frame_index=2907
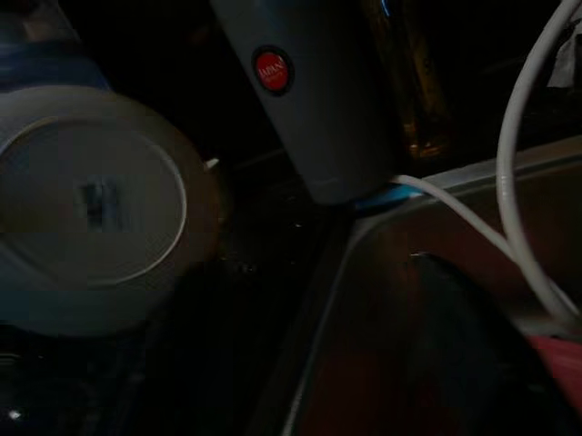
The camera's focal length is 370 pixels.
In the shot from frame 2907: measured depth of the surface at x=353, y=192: 40.4 cm
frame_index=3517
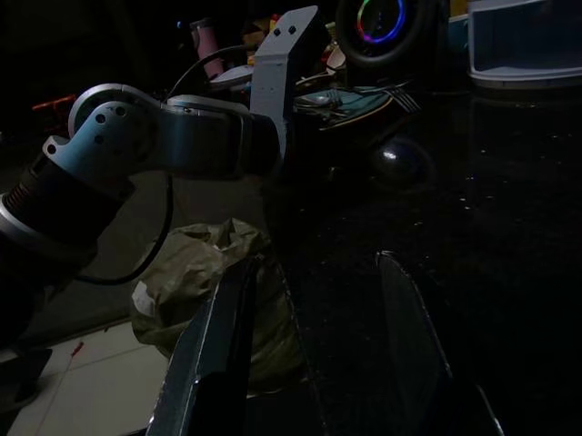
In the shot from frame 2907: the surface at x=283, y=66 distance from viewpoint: 34.9 cm
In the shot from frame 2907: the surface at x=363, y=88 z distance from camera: 37.5 cm
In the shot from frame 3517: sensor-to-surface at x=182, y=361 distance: 7.0 cm
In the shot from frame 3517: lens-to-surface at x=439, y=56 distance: 54.9 cm
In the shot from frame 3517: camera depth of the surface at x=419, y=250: 22.4 cm
